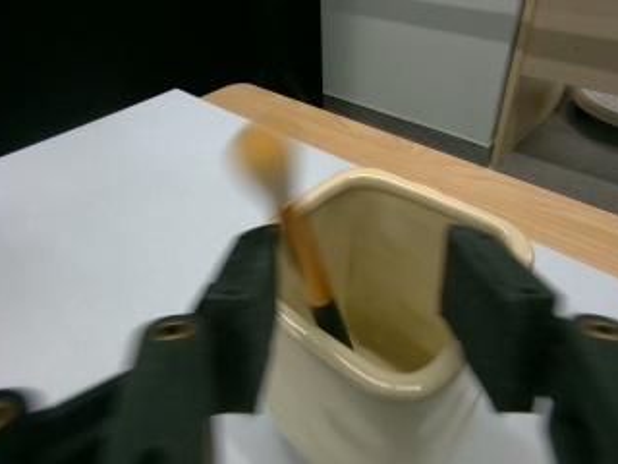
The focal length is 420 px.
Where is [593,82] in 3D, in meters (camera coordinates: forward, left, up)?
(1.094, -0.770, 0.405)

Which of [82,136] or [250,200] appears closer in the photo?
[250,200]

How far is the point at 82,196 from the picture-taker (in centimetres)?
36.9

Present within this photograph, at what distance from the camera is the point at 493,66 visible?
123.3 centimetres

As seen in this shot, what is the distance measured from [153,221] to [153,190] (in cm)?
4.6

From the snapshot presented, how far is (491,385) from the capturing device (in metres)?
0.08

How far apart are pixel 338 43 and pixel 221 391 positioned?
5.446ft

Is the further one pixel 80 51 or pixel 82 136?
pixel 80 51

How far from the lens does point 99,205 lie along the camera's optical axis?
0.35 metres

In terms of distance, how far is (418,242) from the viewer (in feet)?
0.56

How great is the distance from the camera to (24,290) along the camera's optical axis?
0.942 feet

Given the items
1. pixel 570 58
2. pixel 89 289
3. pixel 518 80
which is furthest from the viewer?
pixel 518 80

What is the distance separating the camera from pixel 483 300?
77 mm

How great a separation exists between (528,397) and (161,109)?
1.644 feet

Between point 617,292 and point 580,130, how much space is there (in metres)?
1.62

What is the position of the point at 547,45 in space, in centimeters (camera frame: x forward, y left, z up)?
(112.2, -65.8, 51.4)

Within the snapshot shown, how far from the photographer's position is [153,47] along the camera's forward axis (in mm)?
1162

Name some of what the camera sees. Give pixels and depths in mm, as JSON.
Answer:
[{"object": "brush", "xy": [288, 223], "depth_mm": 115}]
